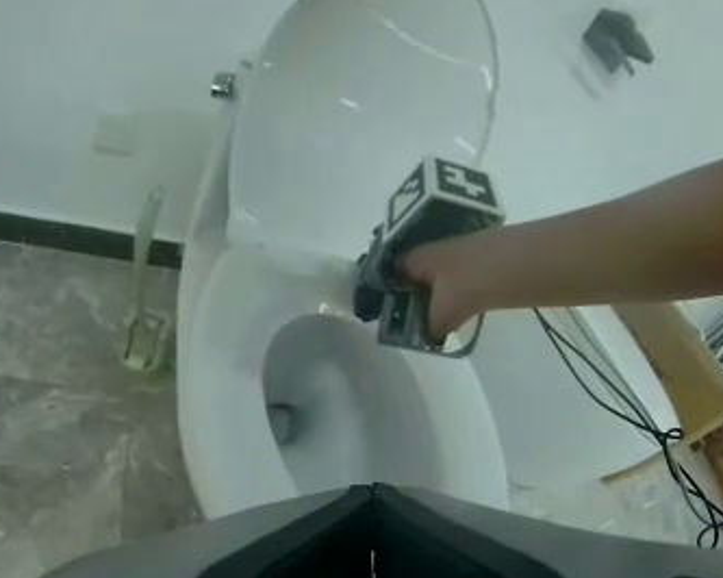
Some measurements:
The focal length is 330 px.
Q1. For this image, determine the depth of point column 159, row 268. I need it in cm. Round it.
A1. Approximately 83cm.

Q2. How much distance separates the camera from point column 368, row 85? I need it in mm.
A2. Approximately 386mm.

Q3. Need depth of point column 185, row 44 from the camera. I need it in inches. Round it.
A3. Approximately 20in.

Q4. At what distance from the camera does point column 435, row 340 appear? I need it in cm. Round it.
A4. Approximately 26cm.

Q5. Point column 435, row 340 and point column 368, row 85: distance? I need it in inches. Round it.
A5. Approximately 13in.

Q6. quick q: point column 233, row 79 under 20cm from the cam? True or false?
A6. False.

